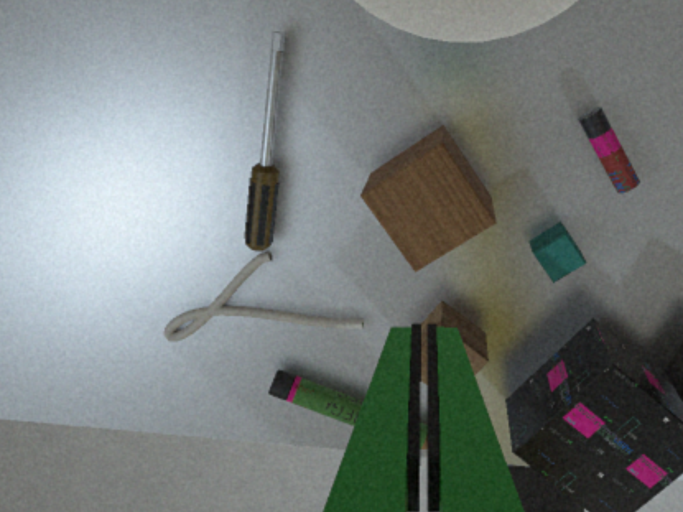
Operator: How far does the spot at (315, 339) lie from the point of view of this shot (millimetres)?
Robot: Around 456 mm.
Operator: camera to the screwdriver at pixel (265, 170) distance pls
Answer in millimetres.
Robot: Around 403 mm.
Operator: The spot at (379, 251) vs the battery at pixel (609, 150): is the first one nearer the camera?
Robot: No.
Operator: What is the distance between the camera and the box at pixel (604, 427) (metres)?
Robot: Around 0.383 m.
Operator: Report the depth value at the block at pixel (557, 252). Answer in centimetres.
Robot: Around 38.6 cm.
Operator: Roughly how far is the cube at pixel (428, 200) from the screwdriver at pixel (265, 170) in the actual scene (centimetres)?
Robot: Around 10.4 cm.
